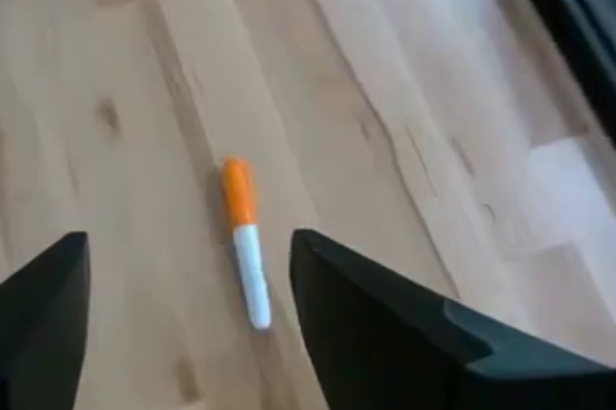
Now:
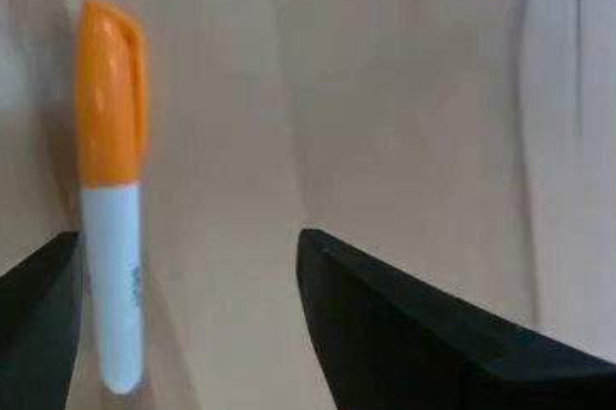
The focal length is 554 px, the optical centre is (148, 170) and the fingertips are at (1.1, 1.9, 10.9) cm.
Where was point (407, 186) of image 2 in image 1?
[374, 224]
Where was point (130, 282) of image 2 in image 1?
[259, 269]
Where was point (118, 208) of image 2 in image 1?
[248, 234]
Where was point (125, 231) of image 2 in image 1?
[253, 245]
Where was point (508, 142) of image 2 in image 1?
[410, 202]
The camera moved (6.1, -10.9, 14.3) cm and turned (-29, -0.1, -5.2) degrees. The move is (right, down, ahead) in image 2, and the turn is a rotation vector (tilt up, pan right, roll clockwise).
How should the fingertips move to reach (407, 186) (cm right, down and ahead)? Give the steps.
In image 1: (374, 224)
Lens distortion: small
Without the rotation = (374, 224) rotated by (29, 0.1, 5.2) degrees = (399, -47)
Parallax in y = -47 - 186 = -233 px
Pixels from centre = -47 - 170 = -217 px
Depth = (focal length * move down - pixels from centre * move ahead) / parallax = (554 * (-10.9) - (-217) * 14.3) / (-233) = (-6038.6 - (-3103.1)) / (-233) = -2935.5 / (-233) = 12.6 cm
Right of the camera = (x - centre x) * depth / focal length = (407 - 148) * 12.6 / 554 = 5.9 cm
Down from the camera = (y - centre y) * depth / focal length = (186 - 170) * 12.6 / 554 = 0.4 cm
Offset = (right, down, depth) - fingertips = (5.9, 0.4, 12.6) - (1.1, 1.9, 10.9) = (4.8, -1.5, 1.7) cm
Would the fingertips close on that exact spot? no
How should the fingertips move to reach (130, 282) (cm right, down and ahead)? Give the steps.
In image 1: (259, 269)
Lens distortion: small
Without the rotation = (259, 269) rotated by (29, 0.1, 5.2) degrees = (268, -8)
Parallax in y = -8 - 282 = -290 px
Pixels from centre = -8 - 170 = -178 px
Depth = (focal length * move down - pixels from centre * move ahead) / parallax = (554 * (-10.9) - (-178) * 14.3) / (-290) = (-6038.6 - (-2545.4)) / (-290) = -3493.2 / (-290) = 12.0 cm
Right of the camera = (x - centre x) * depth / focal length = (130 - 148) * 12.0 / 554 = -0.4 cm
Down from the camera = (y - centre y) * depth / focal length = (282 - 170) * 12.0 / 554 = 2.4 cm
Offset = (right, down, depth) - fingertips = (-0.4, 2.4, 12.0) - (1.1, 1.9, 10.9) = (-1.5, 0.5, 1.1) cm
Would the fingertips close on that exact spot? maybe
